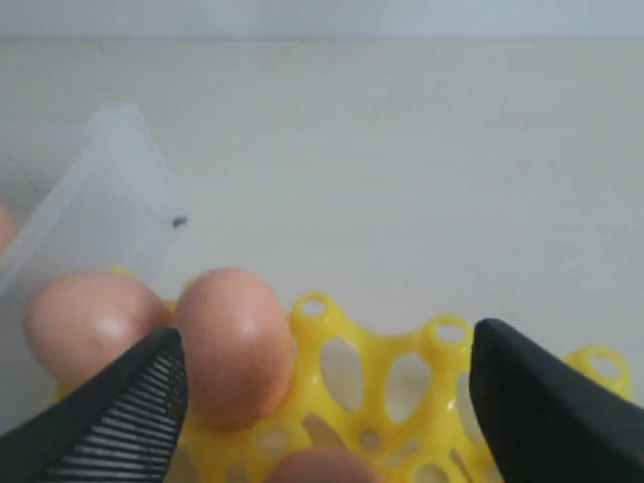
Query: Between point (312, 329) and point (581, 228), which is further from where the shot was taken?
Result: point (581, 228)
Query: closer one? point (136, 436) / point (286, 49)
Result: point (136, 436)
Query: depth of point (624, 373)
I need it in millimeters. No need to be exact. Number only.
Result: 193
Query: Can you tell how much farther the camera is from point (90, 372) than from point (87, 408) in millimeters? No need to be exact. Number only.
Result: 93
Query: Report the point-to-point distance between point (87, 408) and point (312, 329). I need it in millimeters. No need to be exact. Number only.
Result: 110
